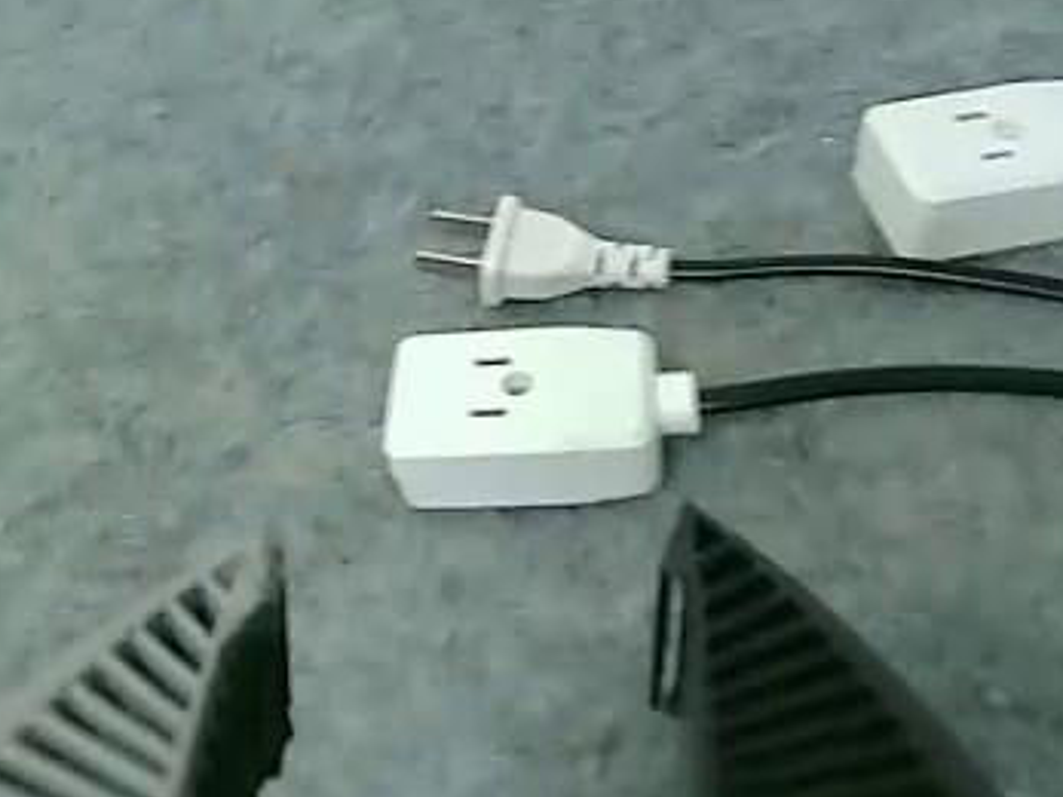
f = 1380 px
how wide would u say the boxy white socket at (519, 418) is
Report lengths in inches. About 1.3 in across.
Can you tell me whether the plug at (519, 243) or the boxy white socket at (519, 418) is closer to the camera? The boxy white socket is closer.
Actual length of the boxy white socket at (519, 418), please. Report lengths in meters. I'd say 0.059 m.
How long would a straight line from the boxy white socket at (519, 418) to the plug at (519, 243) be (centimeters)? ~5.5 cm
